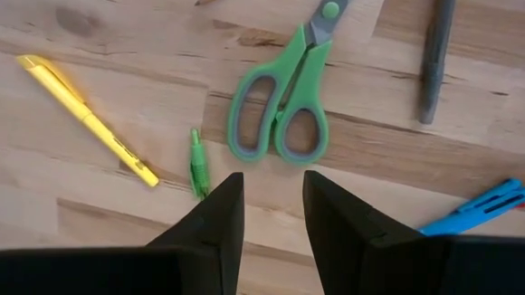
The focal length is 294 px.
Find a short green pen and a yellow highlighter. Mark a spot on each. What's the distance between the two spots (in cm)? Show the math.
Short green pen: at (197, 163), depth ~ 22.8 cm
Yellow highlighter: at (86, 117), depth ~ 22.3 cm
Offset in the image plane ~ 9.2 cm
Depth offset = 22.8 - 22.3 = 0.5 cm
Straight-line distance = sqrt(offset in the image plane**2 + depth offset**2) = sqrt(9.2**2 + 0.5**2) = 9.2 cm
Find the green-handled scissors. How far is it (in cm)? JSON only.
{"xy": [286, 105], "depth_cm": 20.5}
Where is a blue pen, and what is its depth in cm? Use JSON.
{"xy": [480, 208], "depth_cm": 22.0}
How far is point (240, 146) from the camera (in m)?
0.226
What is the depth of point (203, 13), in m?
0.196
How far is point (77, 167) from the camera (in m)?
0.250
